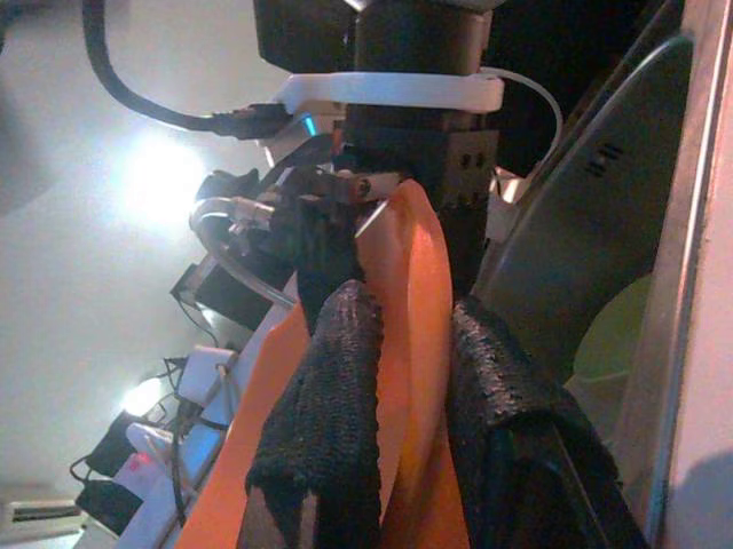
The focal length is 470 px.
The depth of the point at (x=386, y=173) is 0.15m.
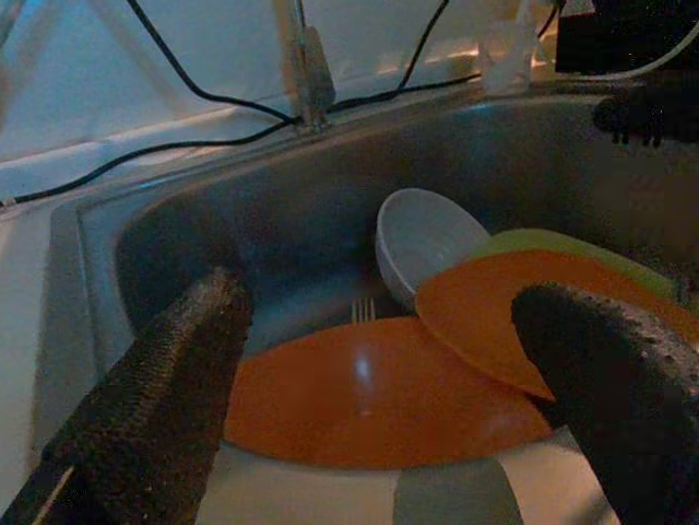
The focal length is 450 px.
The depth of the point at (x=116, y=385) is 0.06m.
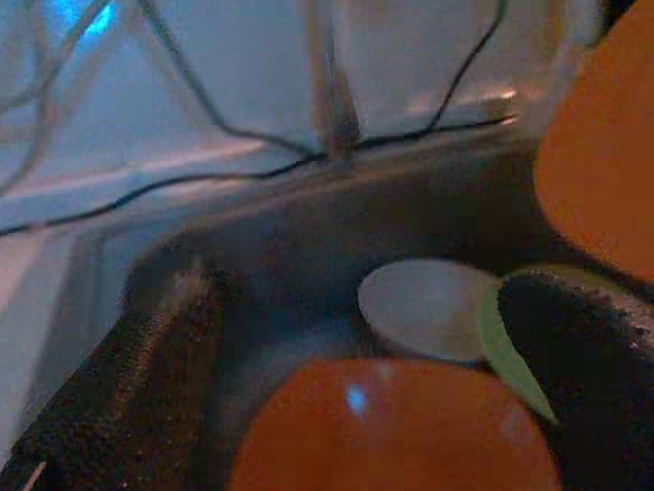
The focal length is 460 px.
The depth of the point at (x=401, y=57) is 0.54m.
